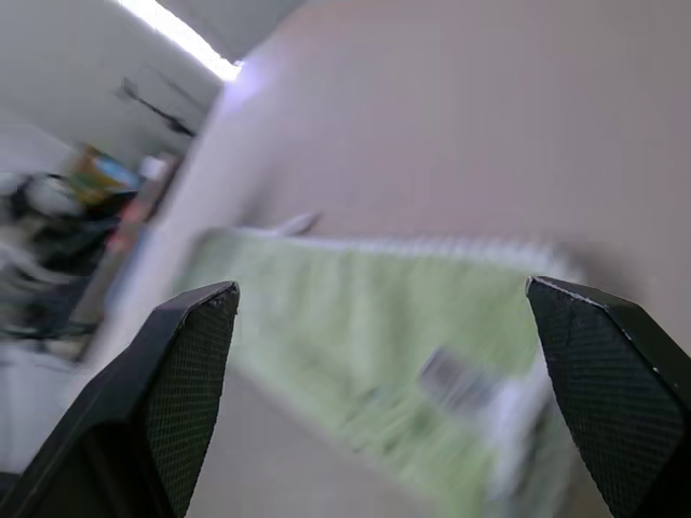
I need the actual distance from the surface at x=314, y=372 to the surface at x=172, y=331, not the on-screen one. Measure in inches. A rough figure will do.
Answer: 8
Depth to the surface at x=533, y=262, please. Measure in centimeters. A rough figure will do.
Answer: 19
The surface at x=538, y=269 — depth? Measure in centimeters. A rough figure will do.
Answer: 18
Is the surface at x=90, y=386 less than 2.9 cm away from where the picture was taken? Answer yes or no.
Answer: no
